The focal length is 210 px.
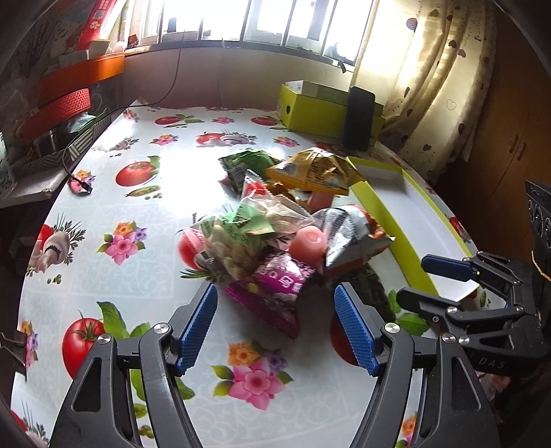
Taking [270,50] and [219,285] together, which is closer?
[219,285]

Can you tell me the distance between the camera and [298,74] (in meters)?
0.581

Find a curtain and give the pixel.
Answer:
(429, 80)

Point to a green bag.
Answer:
[247,165]

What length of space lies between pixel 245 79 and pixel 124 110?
0.401 m

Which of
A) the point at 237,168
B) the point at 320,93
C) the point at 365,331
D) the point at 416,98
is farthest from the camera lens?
the point at 416,98

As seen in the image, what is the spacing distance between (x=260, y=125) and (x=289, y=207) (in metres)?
0.360

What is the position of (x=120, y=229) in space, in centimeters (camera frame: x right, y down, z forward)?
(-17.1, -0.2, 19.0)

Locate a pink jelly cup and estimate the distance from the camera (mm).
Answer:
(308, 242), 176 mm

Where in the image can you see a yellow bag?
(313, 168)

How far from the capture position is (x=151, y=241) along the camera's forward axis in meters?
0.190

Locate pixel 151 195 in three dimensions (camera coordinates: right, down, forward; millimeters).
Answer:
(-156, -45, 235)

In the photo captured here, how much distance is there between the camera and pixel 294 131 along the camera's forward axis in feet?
1.540

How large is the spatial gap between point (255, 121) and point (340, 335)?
49.8 cm

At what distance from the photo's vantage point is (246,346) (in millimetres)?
146

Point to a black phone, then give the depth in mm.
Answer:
(357,116), 433 mm

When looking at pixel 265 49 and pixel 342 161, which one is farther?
pixel 265 49

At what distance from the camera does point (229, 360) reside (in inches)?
5.33

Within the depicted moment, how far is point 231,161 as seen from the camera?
0.881 ft

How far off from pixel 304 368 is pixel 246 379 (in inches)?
1.80

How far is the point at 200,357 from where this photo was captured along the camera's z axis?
131 mm

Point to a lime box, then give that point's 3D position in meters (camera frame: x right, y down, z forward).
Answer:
(310, 110), at (0.085, -0.284, 0.435)

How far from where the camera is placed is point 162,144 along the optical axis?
0.330m
